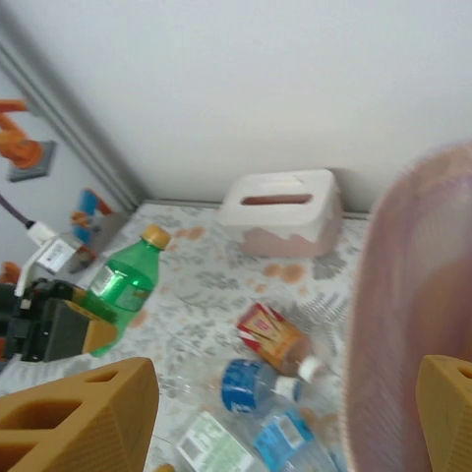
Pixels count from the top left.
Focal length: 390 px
[request] In this photo, is the green Sprite bottle on the left or the right side of the gripper?
[reply] left
[request] Say the robot moves its gripper 0.7 meters forward in the direction it's pointing. Would the fingertips end up short of where they'd be level with the green Sprite bottle?
[reply] no
